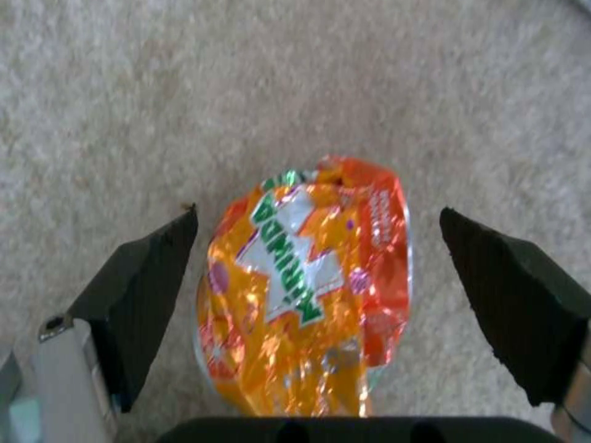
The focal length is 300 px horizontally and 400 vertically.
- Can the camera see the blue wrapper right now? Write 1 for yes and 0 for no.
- 0
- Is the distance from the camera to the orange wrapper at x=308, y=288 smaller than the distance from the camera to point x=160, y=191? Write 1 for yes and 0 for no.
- 1
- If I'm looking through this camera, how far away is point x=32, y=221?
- Approximately 14.9 cm.
